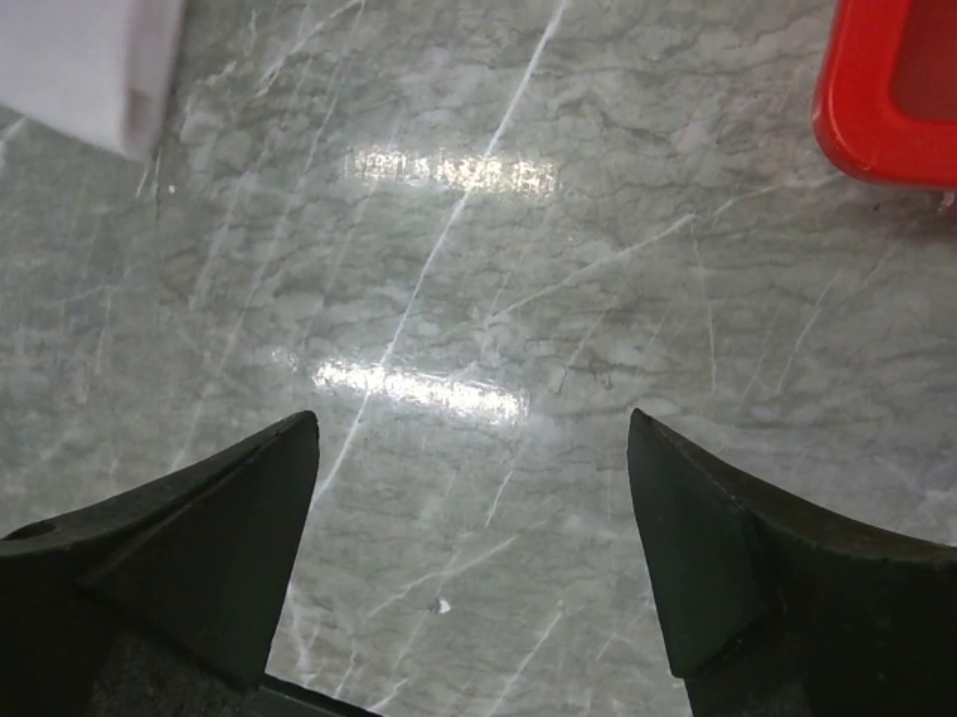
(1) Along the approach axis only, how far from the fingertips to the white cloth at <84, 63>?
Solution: about 8.6 in
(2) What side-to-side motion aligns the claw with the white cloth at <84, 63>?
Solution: 7.9 in left
